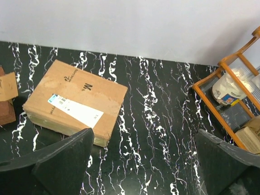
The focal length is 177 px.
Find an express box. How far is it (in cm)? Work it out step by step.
Location: (74, 102)
Opposite edges: (35, 88), (116, 118)
Size in pixels = √((116 - 35)² + (118 - 88)²) = 86 px
True size ≈ 21.3 cm
Depth = focal length × true size / size in pixels = 177 × 21.3 / 86 = 43.8 cm
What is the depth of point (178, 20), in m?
0.599
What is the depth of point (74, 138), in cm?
11.8
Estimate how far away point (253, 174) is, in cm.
7.1
